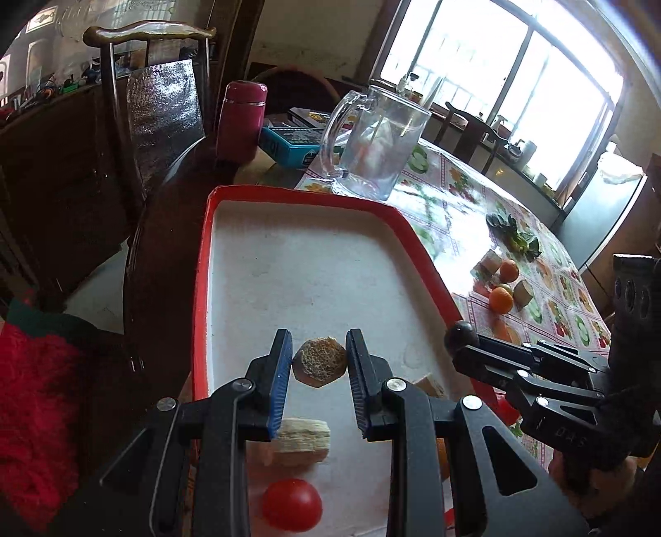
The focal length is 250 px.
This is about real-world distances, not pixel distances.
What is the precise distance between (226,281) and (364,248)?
144 mm

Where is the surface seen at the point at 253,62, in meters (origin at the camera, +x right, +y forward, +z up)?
(-0.452, 1.303, 1.473)

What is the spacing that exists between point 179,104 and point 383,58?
4.898 feet

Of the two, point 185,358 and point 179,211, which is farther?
point 179,211

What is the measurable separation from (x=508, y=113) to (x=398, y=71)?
2.728 feet

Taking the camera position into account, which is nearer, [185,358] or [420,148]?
[185,358]

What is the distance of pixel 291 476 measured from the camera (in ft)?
0.37

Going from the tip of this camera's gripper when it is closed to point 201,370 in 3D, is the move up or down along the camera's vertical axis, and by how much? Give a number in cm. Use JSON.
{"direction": "down", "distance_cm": 2.0}

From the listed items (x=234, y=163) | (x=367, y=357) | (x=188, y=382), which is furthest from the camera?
(x=234, y=163)

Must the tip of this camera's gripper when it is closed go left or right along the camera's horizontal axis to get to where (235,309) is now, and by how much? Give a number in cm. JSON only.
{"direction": "left", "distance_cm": 5.9}

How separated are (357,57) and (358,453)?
1821 millimetres

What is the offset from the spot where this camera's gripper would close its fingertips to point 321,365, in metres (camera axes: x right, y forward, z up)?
(0.002, -0.018, -0.009)

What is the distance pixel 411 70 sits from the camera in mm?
1224

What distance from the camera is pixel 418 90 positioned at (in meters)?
1.27

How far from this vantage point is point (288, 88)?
1.39 metres

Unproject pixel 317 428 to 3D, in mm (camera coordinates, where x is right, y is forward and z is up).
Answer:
(0, 117, -84)

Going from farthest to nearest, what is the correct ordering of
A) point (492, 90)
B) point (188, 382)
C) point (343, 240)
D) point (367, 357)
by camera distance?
point (492, 90) → point (343, 240) → point (188, 382) → point (367, 357)

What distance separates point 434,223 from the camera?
0.36 meters

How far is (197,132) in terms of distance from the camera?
0.56 metres

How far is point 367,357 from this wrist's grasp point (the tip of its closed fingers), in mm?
40

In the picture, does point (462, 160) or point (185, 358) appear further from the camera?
point (462, 160)

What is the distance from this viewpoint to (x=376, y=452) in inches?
5.22

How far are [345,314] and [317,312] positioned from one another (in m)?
0.02

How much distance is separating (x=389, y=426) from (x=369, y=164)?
275mm

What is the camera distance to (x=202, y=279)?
0.16 metres

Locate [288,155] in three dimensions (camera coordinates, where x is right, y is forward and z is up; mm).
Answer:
(-40, 319, 156)

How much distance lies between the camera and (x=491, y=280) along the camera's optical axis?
31.3 centimetres
